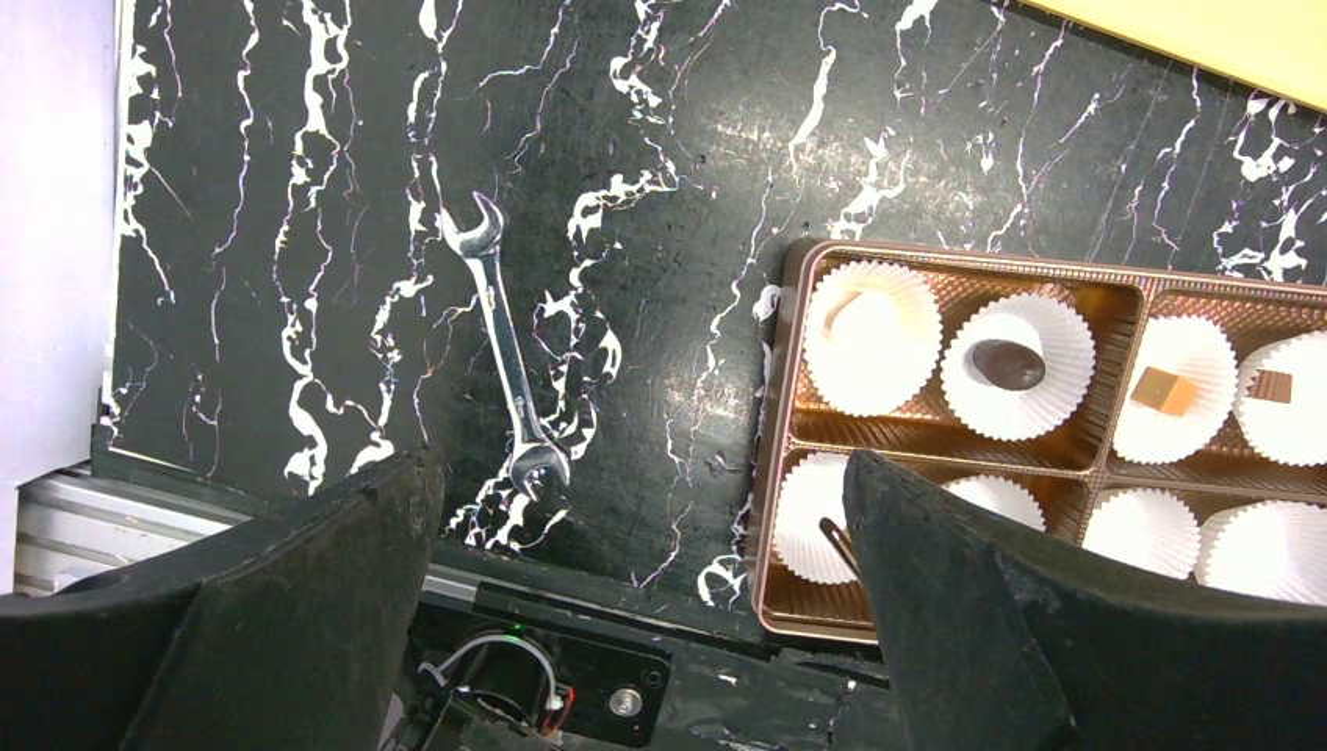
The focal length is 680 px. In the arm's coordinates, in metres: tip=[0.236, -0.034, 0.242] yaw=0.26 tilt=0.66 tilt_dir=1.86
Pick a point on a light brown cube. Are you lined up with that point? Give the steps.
Light brown cube: pixel (1163, 391)
Going straight down, the gripper lands at: (656, 326)
Offset right in the image ≈ 0.263 m
Offset up in the image ≈ -0.028 m
Image right, in the arm's axes = (cos(yaw), sin(yaw)) = (cos(0.26), sin(0.26)) = (0.966, 0.257)
Image up, in the arm's axes = (-sin(yaw), cos(yaw)) = (-0.257, 0.966)
Move = offset right × image right + offset up × image up = 0.263 × (0.966, 0.257) + (-0.028) × (-0.257, 0.966) = (0.261, 0.041) m
New position = tip + move = (0.236, -0.034) + (0.261, 0.041) = (0.497, 0.007) m
Distance to move = √(0.261² + 0.041²) = 0.264 m
Lined up (within 0.02 m)? 0.264 ≥ 0.02, so no
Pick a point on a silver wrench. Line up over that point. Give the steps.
Silver wrench: pixel (537, 454)
Going straight down, the gripper lands at: (656, 326)
Offset right in the image ≈ -0.069 m
Offset up in the image ≈ -0.076 m
Image right, in the arm's axes = (cos(yaw), sin(yaw)) = (cos(0.26), sin(0.26)) = (0.966, 0.257)
Image up, in the arm's axes = (-sin(yaw), cos(yaw)) = (-0.257, 0.966)
Move = offset right × image right + offset up × image up = -0.069 × (0.966, 0.257) + (-0.076) × (-0.257, 0.966) = (-0.047, -0.091) m
New position = tip + move = (0.236, -0.034) + (-0.047, -0.091) = (0.189, -0.125) m
Distance to move = √((-0.047)² + (-0.091)²) = 0.102 m
Lined up before the move (within 0.02 m)? 0.102 ≥ 0.02, so no
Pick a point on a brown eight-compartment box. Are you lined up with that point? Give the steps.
Brown eight-compartment box: pixel (1066, 468)
Going straight down, the gripper lands at: (656, 326)
Offset right in the image ≈ 0.205 m
Offset up in the image ≈ -0.064 m
Image right, in the arm's axes = (cos(yaw), sin(yaw)) = (cos(0.26), sin(0.26)) = (0.966, 0.257)
Image up, in the arm's axes = (-sin(yaw), cos(yaw)) = (-0.257, 0.966)
Move = offset right × image right + offset up × image up = 0.205 × (0.966, 0.257) + (-0.064) × (-0.257, 0.966) = (0.214, -0.009) m
New position = tip + move = (0.236, -0.034) + (0.214, -0.009) = (0.450, -0.043) m
Distance to move = √(0.214² + (-0.009)²) = 0.214 m
Lined up (within 0.02 m)? 0.214 ≥ 0.02, so no
